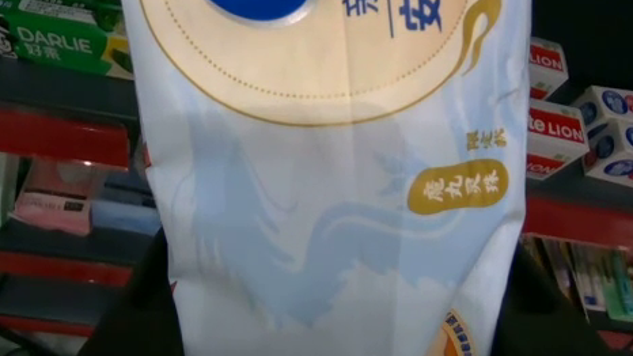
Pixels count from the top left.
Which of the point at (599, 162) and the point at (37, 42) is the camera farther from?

the point at (599, 162)

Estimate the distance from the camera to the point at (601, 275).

89.4 centimeters

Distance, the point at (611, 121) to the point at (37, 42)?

46.8 centimeters

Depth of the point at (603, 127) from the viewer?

40.5 centimeters

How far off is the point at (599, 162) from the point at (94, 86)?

43.0 centimeters

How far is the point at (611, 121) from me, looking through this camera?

39.9 centimeters

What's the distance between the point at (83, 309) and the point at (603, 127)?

108.2 centimeters

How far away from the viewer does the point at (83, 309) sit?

102.6 centimeters

